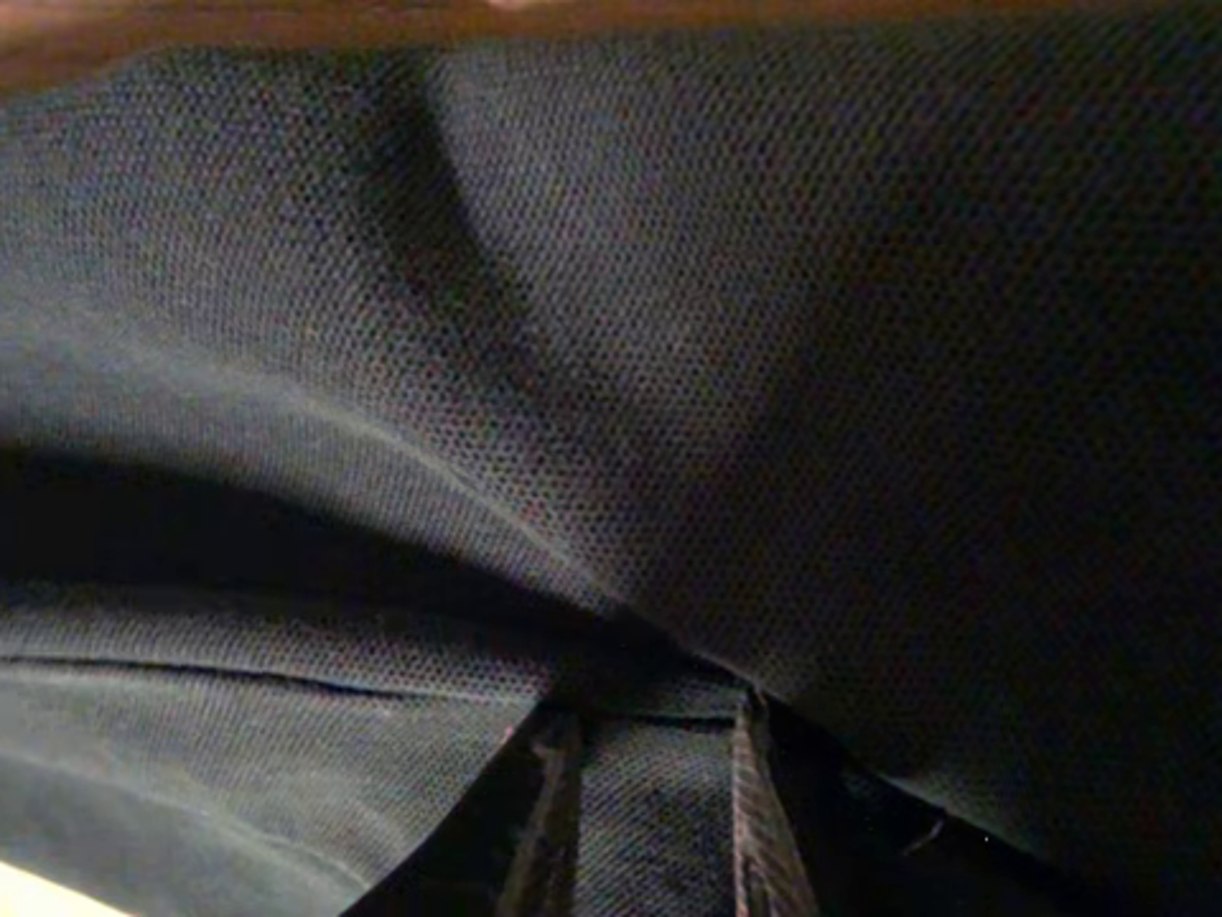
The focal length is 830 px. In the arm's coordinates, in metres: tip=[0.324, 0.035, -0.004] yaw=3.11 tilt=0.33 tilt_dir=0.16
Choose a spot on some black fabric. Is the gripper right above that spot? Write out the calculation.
Black fabric: pixel (892, 357)
Spot straight below the gripper: (665, 746)
Gap right in the image: about 0.019 m
Gap up in the image: about 0.051 m
Image right, in the arm's axes = (cos(yaw), sin(yaw)) = (cos(3.11), sin(3.11)) = (-1.000, 0.032)
Image up, in the arm's axes = (-sin(yaw), cos(yaw)) = (-0.032, -1.000)
Move = gap right * image right + gap up * image up = 0.019 * (-1.000, 0.032) + 0.051 * (-0.032, -1.000) = (-0.021, -0.050) m
Goal = tip + move = (0.324, 0.035) + (-0.021, -0.050) = (0.303, -0.015) m
Distance to move = sqrt((-0.021)^2 + (-0.050)^2) = 0.054 m
Lined up (within 0.02 m)? 0.054 >= 0.02, so no
